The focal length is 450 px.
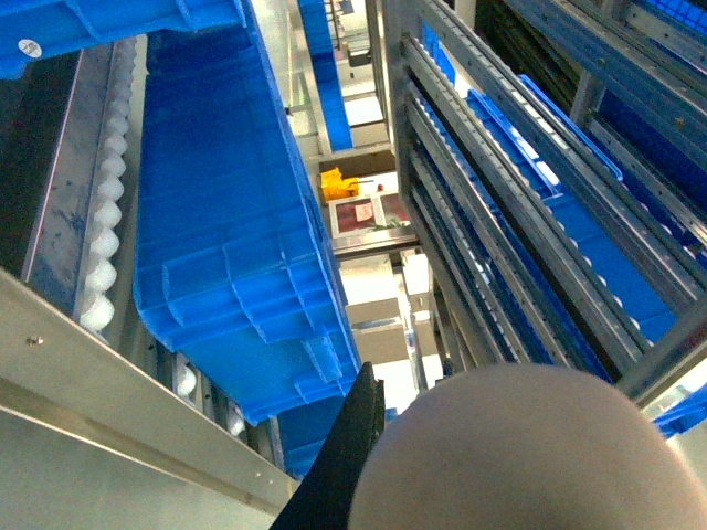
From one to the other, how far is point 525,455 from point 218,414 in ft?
1.573

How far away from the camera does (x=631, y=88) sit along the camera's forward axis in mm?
474

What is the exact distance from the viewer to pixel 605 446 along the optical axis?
0.207ft

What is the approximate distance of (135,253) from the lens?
0.391m

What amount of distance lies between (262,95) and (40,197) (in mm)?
323

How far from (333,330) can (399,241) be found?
105.9cm

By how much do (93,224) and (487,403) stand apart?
1.239 ft

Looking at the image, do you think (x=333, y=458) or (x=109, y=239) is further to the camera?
(x=109, y=239)

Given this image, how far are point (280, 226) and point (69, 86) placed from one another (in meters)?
0.189

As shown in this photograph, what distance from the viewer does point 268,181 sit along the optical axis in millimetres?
430

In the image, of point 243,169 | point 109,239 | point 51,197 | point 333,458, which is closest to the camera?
point 333,458

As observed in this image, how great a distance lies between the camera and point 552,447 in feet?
0.209

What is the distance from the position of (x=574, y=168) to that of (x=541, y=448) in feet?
1.933

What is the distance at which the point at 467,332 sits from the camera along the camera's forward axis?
49.03 inches

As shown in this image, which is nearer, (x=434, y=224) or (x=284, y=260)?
(x=284, y=260)

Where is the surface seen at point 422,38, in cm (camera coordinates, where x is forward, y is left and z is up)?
(108.4, -14.5, 57.9)

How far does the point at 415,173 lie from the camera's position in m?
1.453

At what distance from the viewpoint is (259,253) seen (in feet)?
1.240

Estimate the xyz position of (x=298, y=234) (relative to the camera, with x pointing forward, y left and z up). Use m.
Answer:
(0.382, 0.055, 0.034)

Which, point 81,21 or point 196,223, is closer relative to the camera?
point 81,21

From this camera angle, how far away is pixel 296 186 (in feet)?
1.374

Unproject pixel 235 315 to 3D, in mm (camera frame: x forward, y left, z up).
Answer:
(401, 115, -38)

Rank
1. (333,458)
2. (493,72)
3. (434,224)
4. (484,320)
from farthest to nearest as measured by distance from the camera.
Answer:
(434,224) > (484,320) > (493,72) > (333,458)
